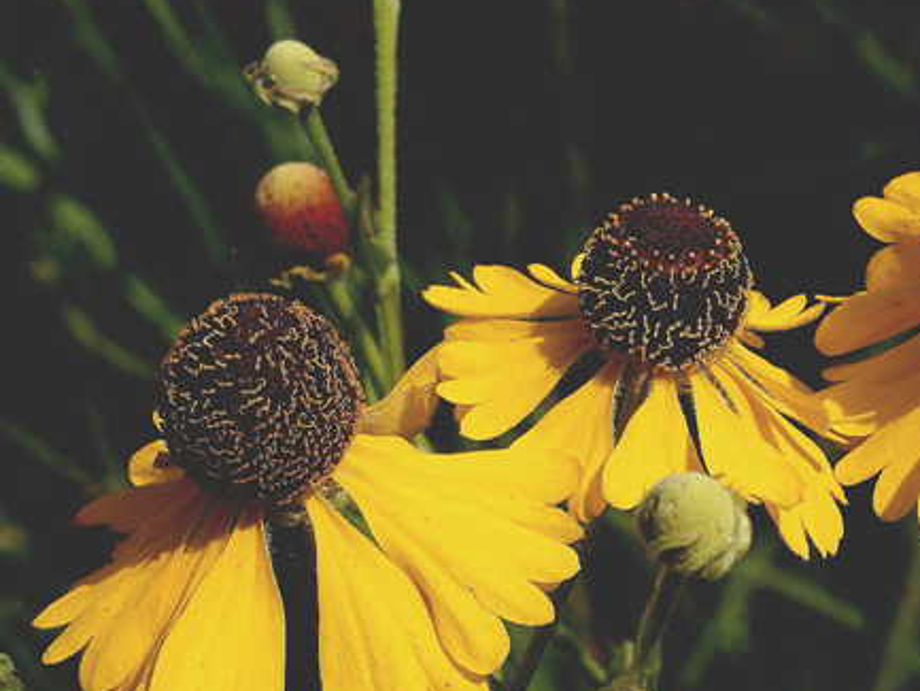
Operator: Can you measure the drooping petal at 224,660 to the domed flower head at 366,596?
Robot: From the drooping petal at 224,660 to the domed flower head at 366,596 it is 10mm.
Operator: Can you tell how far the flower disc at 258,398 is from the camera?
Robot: The flower disc at 258,398 is at a depth of 123mm.
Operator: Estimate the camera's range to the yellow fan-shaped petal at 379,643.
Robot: The range from the camera to the yellow fan-shaped petal at 379,643 is 122mm.
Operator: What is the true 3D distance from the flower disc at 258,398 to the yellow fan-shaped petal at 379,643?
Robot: The Euclidean distance from the flower disc at 258,398 to the yellow fan-shaped petal at 379,643 measures 19mm.
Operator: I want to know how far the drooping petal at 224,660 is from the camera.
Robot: Seen from the camera, the drooping petal at 224,660 lies at a depth of 122mm.
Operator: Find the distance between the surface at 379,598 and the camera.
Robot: In this image, the depth of the surface at 379,598 is roughly 125mm.
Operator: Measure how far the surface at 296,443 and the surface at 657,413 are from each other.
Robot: The surface at 657,413 lies at a distance from the surface at 296,443 of about 27mm.
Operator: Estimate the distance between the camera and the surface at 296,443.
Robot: The camera sees the surface at 296,443 at a depth of 124mm.
